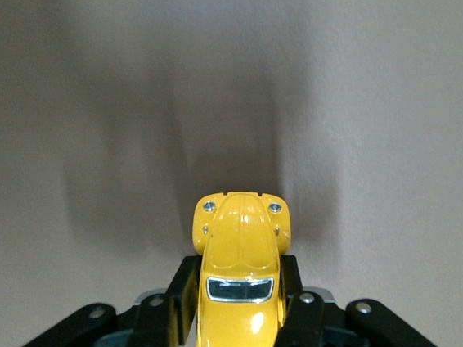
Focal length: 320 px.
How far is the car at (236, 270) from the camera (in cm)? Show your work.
True span ≈ 3.4 cm
Endpoints: (200, 270), (280, 270)
Span in the image = 280 - 200 = 80 px
Depth = focal length × true span / span in the image = 320 × 3.4 / 80 = 13.6 cm
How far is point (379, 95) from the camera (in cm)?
15.6
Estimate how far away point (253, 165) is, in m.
0.16
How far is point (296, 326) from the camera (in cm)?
9.4
